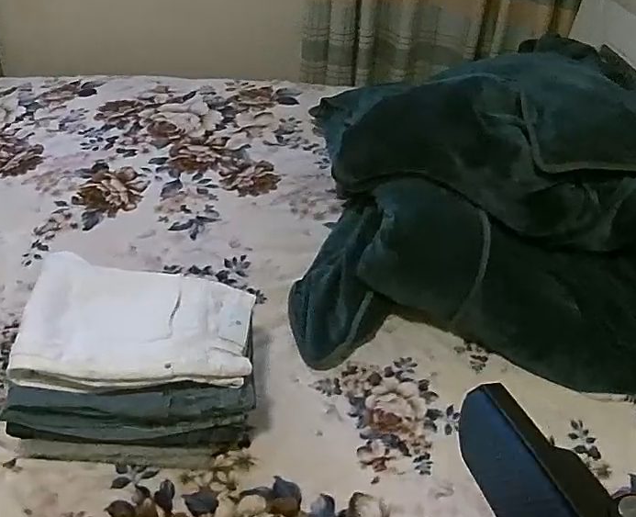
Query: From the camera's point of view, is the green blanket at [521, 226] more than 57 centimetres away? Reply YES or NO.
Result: YES
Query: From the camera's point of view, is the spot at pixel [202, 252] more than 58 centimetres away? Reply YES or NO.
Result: YES
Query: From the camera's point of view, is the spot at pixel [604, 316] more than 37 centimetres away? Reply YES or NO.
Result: YES
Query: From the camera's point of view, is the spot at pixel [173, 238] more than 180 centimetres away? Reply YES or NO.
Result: NO
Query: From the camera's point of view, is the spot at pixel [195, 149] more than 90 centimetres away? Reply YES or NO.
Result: YES
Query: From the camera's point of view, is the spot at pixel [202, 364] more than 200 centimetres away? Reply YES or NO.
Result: NO
